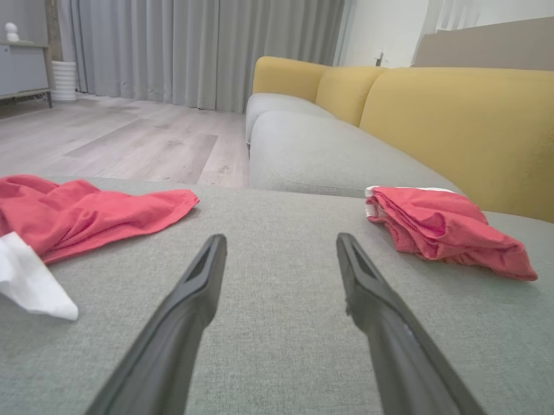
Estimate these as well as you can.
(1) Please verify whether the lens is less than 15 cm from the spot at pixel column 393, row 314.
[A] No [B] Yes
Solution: [B] Yes
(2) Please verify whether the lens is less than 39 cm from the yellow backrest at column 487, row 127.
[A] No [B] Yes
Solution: [A] No
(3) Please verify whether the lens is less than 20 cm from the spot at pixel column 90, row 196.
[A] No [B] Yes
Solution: [A] No
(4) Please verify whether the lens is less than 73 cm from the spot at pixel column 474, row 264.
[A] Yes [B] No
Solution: [A] Yes
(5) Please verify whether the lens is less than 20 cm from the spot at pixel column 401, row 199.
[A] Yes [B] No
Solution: [B] No
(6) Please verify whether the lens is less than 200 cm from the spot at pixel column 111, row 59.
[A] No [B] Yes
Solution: [A] No
